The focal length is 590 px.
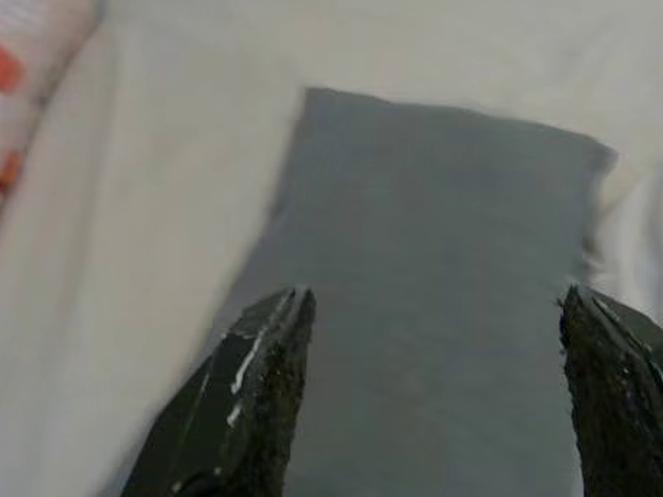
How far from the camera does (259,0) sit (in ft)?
2.598

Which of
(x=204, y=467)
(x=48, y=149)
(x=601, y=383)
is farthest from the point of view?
(x=48, y=149)

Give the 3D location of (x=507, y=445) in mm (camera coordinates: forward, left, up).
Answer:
(296, -86, -96)

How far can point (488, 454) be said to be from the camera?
0.965 feet

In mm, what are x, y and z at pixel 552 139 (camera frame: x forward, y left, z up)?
(452, -171, 84)

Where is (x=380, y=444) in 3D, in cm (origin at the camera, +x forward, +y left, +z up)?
(30.4, -2.5, -9.8)

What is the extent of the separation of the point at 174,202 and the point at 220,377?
49.4 centimetres

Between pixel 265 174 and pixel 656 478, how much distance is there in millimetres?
519

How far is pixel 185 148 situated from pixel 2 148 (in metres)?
0.162

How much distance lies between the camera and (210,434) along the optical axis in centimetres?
7.5

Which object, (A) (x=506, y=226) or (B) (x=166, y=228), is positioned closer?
(A) (x=506, y=226)

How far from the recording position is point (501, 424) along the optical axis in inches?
11.85

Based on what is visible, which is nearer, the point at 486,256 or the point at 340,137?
the point at 486,256

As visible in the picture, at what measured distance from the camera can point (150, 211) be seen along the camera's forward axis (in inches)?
21.77

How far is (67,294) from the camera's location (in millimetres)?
503

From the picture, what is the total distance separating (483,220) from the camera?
377 mm

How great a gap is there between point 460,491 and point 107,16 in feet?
2.412

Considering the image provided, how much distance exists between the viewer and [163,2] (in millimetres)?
798

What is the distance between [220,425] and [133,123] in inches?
23.83

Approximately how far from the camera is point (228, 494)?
0.240ft

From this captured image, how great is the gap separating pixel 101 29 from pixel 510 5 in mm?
532

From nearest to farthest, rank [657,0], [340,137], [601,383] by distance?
[601,383], [340,137], [657,0]

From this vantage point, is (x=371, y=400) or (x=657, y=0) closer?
(x=371, y=400)
